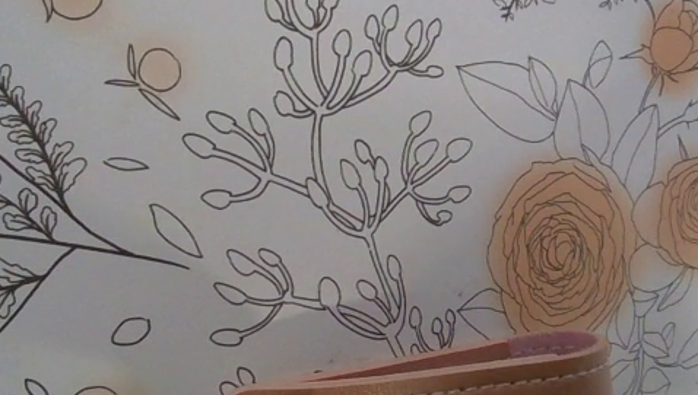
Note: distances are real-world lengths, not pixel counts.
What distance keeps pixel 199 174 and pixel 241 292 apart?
0.069 ft

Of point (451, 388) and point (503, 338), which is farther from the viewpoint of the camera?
point (503, 338)

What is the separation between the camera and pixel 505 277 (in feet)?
0.423

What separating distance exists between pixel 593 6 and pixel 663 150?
0.120 ft

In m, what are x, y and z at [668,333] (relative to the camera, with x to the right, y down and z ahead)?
(0.072, 0.031, 0.149)

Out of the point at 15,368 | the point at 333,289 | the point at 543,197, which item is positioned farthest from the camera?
the point at 543,197

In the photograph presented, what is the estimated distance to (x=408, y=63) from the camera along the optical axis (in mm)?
119

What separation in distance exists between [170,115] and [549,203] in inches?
3.10

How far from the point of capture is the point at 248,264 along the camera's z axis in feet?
0.345

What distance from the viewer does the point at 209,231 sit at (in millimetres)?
102

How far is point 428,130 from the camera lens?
121mm

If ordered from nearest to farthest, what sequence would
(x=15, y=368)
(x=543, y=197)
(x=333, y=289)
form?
(x=15, y=368)
(x=333, y=289)
(x=543, y=197)

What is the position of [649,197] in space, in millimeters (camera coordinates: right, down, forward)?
(66, 0, 146)

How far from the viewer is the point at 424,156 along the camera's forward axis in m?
0.120

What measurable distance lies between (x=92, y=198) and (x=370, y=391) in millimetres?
53

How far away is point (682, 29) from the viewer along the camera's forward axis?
15.0cm

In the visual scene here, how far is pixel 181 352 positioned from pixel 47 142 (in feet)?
0.128

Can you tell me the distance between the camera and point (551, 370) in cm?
11.1

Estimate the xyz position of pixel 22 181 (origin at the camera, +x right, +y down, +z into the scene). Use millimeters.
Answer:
(-48, -2, 89)

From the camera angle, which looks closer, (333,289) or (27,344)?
(27,344)

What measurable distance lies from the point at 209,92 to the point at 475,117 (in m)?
0.052

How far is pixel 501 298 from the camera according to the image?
0.128m
